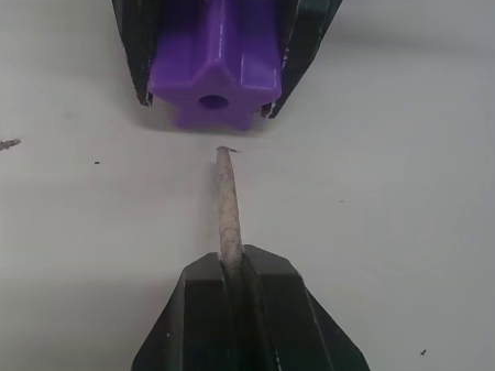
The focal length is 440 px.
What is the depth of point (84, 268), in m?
0.108
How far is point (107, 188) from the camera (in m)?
0.116
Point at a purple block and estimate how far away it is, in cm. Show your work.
Position in the image: (216, 66)
Edges: (158, 42), (278, 47)
Size in pixels = √((278 - 158)² + (47 - 42)²) = 120 px
True size ≈ 2.9 cm
Depth = focal length · true size / size in pixels = 440 · 2.9 / 120 = 10.6 cm
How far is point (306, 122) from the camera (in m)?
0.126
